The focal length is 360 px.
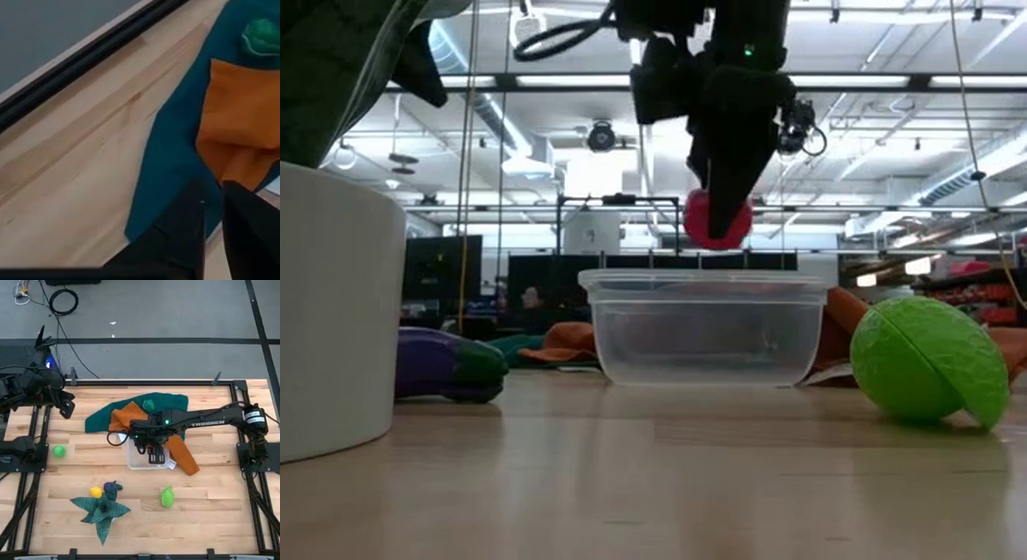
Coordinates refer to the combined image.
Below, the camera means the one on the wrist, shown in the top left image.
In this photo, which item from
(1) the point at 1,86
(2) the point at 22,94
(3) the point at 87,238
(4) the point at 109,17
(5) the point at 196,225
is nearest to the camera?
(5) the point at 196,225

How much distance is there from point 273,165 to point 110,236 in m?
0.195

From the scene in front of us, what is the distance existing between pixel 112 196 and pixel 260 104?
19.4 centimetres

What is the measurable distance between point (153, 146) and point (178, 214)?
30.5 centimetres

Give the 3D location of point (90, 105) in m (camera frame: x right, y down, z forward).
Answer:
(-0.056, -0.041, 0.428)

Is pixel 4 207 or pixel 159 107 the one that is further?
pixel 159 107

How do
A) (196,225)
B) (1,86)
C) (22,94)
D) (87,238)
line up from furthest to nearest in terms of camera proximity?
(1,86)
(22,94)
(87,238)
(196,225)

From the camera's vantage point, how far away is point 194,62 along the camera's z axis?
1.397ft

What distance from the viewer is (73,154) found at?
1.329ft

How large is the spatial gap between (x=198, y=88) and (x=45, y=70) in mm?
180

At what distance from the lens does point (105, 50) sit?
0.444m

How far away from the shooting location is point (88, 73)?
1.460 feet

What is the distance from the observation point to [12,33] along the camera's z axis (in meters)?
1.496

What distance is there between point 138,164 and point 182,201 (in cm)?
31.3

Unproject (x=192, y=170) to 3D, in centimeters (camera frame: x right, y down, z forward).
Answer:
(5.5, 3.2, 37.0)

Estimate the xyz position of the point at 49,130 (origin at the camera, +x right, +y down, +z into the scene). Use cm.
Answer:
(-10.1, -1.1, 41.6)

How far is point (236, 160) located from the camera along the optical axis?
0.384 meters

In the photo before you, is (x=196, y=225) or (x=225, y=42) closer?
(x=196, y=225)

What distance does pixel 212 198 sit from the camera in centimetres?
37.0

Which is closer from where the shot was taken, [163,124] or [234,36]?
[163,124]

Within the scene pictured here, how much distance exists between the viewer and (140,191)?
14.62 inches

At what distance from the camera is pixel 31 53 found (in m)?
1.460

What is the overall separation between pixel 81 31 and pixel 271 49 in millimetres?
1193
